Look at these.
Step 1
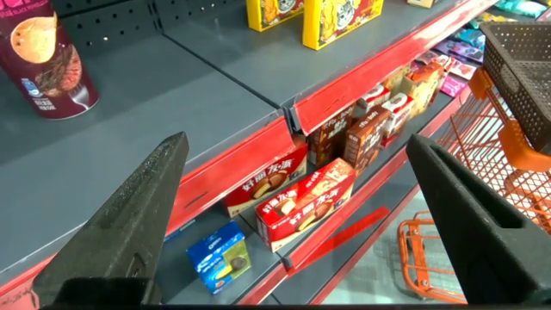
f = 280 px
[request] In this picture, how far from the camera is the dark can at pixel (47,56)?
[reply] About 263 mm
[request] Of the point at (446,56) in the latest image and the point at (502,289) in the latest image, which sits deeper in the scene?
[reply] The point at (446,56) in the latest image
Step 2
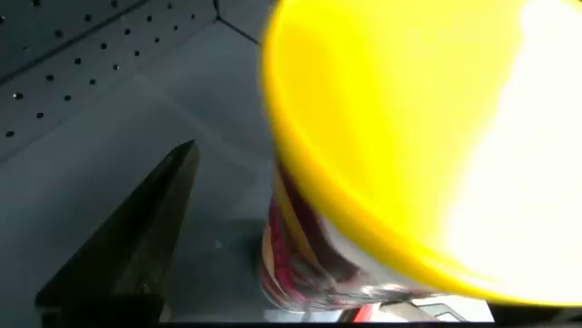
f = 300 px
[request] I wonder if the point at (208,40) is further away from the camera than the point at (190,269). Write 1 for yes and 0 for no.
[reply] 1
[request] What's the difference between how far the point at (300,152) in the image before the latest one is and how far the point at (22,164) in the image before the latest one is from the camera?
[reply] About 421 mm
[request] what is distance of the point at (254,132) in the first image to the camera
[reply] About 287 mm
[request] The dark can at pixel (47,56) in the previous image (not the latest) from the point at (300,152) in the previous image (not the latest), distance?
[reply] About 506 mm
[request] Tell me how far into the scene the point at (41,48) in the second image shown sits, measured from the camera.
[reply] About 184 mm
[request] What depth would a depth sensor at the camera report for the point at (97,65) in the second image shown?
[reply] About 219 mm
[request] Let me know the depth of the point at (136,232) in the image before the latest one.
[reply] About 78 mm
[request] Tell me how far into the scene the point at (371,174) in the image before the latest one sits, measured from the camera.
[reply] About 726 mm
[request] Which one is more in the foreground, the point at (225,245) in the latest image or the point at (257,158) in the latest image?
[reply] The point at (225,245) in the latest image
